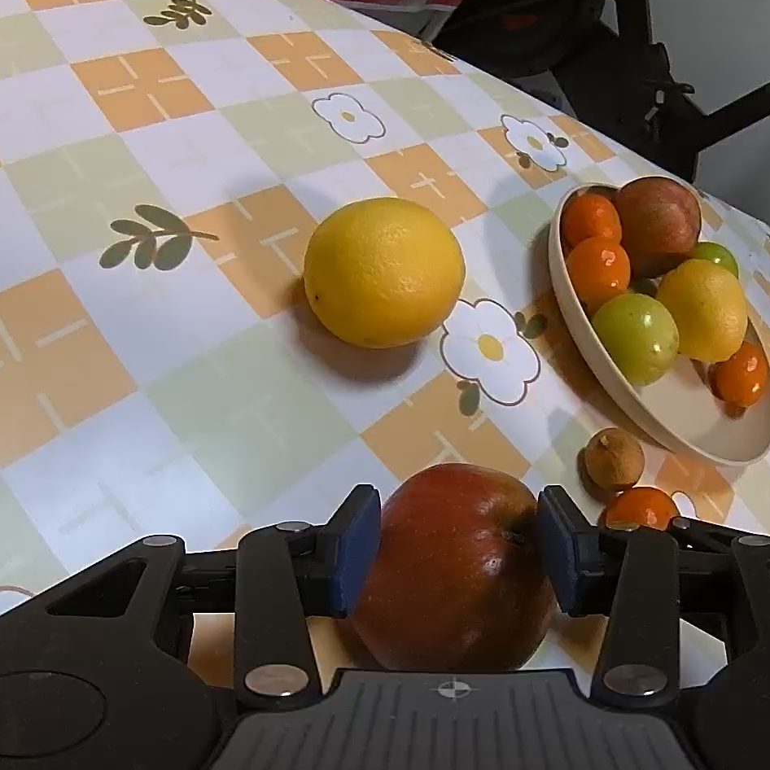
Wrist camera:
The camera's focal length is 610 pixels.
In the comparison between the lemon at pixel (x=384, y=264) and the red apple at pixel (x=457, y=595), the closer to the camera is the red apple.
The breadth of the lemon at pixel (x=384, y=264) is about 0.06m.
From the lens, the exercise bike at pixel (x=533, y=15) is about 1.21m away.
